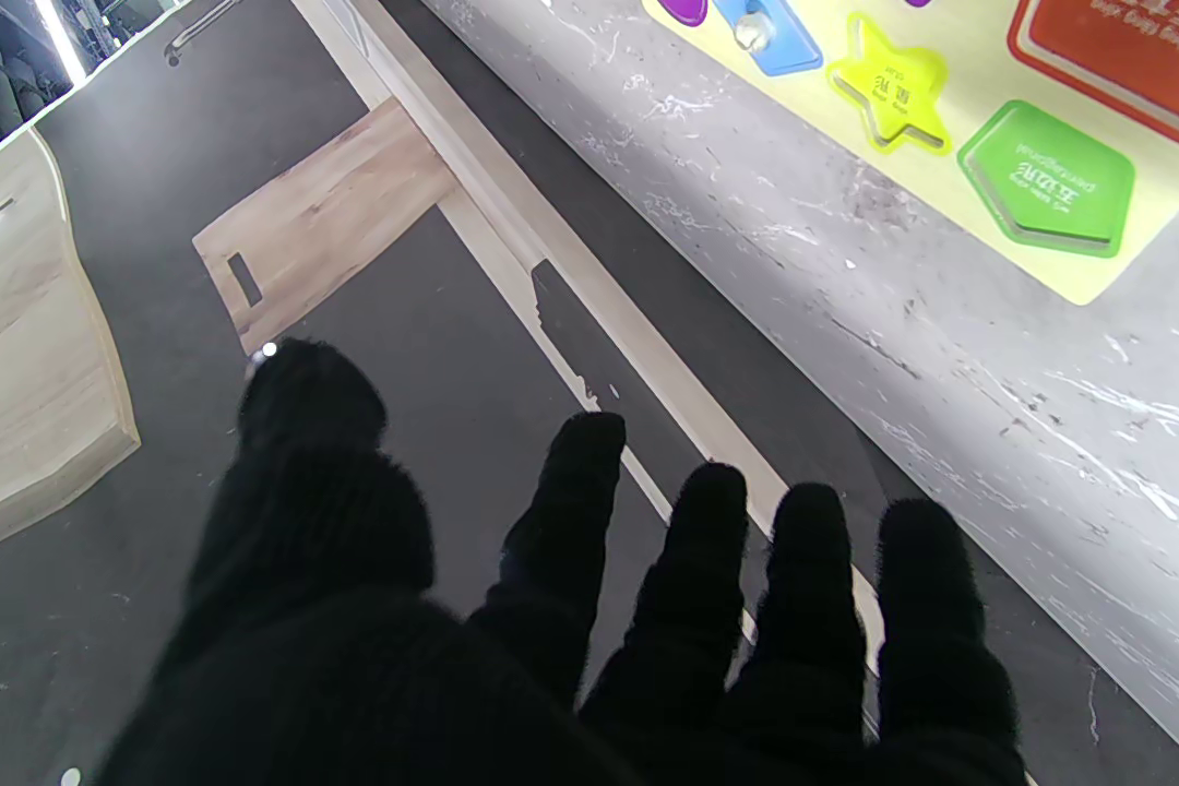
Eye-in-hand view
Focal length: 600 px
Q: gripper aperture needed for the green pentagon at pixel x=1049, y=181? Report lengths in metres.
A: Maybe 0.046 metres.
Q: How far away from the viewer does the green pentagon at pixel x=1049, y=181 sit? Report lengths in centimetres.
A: I'd estimate 16.1 centimetres.
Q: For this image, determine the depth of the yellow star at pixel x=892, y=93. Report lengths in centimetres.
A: 18.6 centimetres, roughly.
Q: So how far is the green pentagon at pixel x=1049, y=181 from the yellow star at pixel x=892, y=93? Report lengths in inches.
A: About 2.1 inches, straight-line.
